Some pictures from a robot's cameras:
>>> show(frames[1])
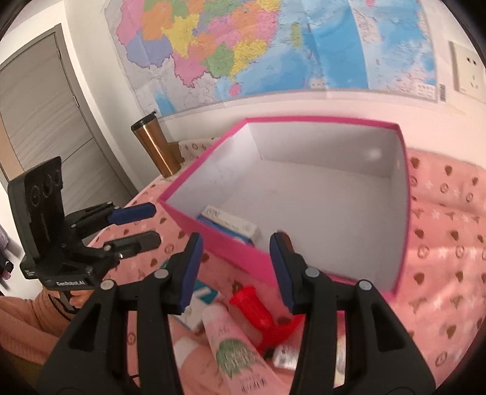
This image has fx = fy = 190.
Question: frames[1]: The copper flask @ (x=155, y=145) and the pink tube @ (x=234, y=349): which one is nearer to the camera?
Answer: the pink tube

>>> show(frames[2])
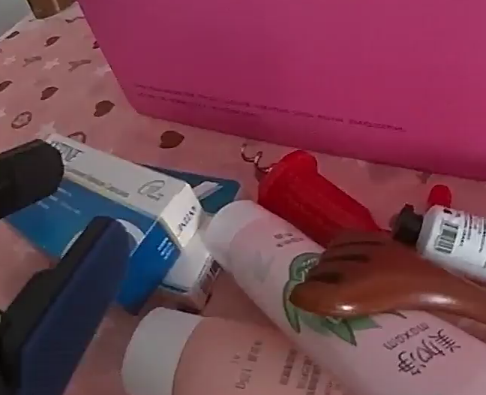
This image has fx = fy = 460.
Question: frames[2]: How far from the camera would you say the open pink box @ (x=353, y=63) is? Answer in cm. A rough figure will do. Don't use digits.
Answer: eighteen centimetres

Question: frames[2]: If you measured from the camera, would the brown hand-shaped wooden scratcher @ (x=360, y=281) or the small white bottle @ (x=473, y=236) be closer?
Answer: the brown hand-shaped wooden scratcher

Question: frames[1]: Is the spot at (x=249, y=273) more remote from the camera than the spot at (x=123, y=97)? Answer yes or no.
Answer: no

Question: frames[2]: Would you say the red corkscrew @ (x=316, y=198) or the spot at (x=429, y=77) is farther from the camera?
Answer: the red corkscrew @ (x=316, y=198)

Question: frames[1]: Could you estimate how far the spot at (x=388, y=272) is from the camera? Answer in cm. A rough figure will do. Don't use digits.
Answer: sixteen centimetres

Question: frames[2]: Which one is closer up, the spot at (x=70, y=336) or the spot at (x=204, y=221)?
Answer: the spot at (x=70, y=336)

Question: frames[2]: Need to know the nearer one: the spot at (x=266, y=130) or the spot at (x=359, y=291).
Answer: the spot at (x=359, y=291)

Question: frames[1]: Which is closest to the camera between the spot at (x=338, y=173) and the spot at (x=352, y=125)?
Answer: the spot at (x=352, y=125)

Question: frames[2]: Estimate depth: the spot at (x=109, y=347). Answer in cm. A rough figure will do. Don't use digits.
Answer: twenty centimetres

